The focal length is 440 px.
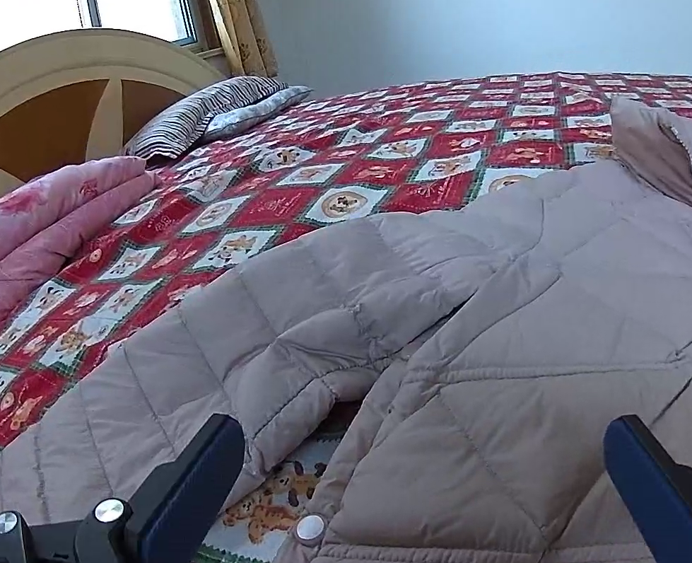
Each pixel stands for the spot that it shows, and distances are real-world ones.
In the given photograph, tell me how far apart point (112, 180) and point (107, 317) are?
0.485 m

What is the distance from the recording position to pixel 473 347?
0.634 feet

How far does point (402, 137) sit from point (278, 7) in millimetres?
2026

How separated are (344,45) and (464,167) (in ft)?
6.554

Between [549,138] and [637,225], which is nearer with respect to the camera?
[637,225]

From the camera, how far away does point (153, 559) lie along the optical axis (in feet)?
0.209

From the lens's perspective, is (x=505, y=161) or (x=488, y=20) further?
(x=488, y=20)

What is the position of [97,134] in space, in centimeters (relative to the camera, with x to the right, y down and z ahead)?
(-83.0, -46.9, 119.7)

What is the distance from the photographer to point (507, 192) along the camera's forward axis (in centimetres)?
34.2

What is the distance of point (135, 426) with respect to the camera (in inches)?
9.27

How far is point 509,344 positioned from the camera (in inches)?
7.39

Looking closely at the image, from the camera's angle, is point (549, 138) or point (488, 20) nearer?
point (549, 138)

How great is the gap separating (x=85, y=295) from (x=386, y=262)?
419mm

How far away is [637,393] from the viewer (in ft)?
0.468

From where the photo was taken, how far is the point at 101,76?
3.806 feet

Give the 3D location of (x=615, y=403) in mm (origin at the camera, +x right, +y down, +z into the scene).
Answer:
(105, 49, 143)

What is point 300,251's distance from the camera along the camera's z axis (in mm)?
292

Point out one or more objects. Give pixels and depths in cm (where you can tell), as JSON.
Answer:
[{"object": "headboard", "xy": [44, 102]}, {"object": "pale pink quilted jacket", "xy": [595, 343], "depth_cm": 17.4}, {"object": "folded pink quilt", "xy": [22, 244]}, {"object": "striped pillow", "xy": [206, 117], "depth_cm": 122.0}]
